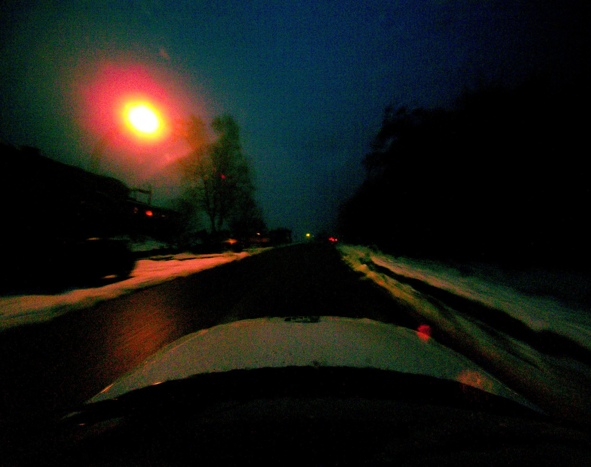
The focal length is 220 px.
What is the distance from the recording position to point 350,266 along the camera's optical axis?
406 inches

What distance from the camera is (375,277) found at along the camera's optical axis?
7003 millimetres

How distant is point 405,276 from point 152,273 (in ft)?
30.4

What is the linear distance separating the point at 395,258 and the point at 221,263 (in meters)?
9.31

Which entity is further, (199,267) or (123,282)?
(199,267)

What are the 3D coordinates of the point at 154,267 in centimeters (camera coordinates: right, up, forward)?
(-704, -168, 1073)

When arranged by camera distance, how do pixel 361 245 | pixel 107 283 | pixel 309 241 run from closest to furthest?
pixel 107 283
pixel 361 245
pixel 309 241

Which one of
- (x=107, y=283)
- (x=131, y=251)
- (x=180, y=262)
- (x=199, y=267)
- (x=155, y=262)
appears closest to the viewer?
(x=107, y=283)

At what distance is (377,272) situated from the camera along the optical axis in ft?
25.0

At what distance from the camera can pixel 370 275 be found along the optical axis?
24.7ft

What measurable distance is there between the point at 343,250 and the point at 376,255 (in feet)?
19.6

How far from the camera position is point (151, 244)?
18796 millimetres

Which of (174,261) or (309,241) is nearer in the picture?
(174,261)

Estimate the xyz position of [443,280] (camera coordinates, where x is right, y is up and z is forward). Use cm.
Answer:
(385, -127, 593)

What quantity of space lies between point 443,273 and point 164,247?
19358 mm

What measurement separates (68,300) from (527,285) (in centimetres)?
1252

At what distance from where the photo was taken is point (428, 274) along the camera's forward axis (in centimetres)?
678

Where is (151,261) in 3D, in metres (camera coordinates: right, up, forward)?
(-9.13, -1.80, 13.65)

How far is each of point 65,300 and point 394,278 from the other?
8.18 m

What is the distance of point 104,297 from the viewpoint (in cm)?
536

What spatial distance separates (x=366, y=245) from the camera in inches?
848

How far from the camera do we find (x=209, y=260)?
12534 mm

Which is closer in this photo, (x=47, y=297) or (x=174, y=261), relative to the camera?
(x=47, y=297)
